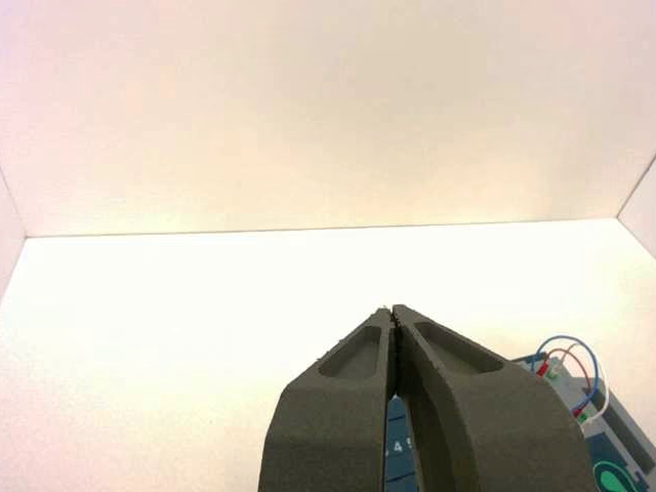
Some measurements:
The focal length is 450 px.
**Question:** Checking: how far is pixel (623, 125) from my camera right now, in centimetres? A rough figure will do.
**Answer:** 75 cm

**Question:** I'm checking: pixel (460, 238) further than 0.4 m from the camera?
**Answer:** yes

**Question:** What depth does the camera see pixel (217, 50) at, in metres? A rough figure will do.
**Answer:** 0.56 m

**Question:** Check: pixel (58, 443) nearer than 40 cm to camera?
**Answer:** no

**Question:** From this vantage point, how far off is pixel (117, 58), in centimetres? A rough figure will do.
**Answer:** 55 cm

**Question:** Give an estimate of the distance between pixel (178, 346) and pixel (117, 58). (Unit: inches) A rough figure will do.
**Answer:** 14 in

